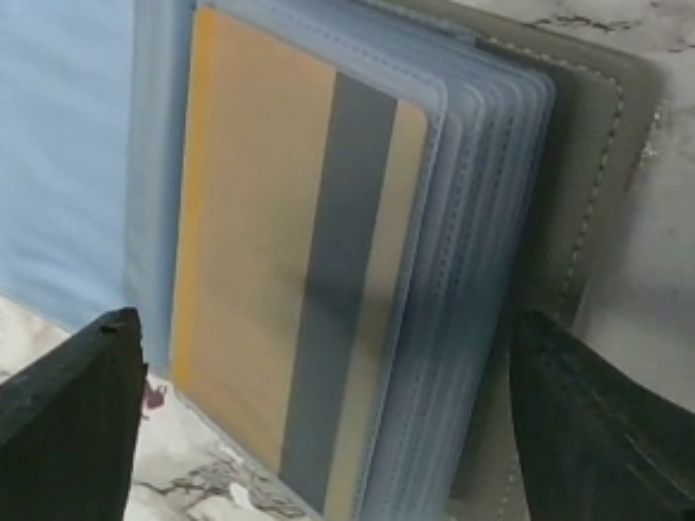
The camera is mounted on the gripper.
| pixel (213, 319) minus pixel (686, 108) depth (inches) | 1.8 |
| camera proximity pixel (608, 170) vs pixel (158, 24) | pixel (608, 170) |
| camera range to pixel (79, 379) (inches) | 4.6 |
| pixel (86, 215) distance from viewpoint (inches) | 8.0 |
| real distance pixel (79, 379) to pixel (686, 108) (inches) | 3.8 |
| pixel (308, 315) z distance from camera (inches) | 6.5 |
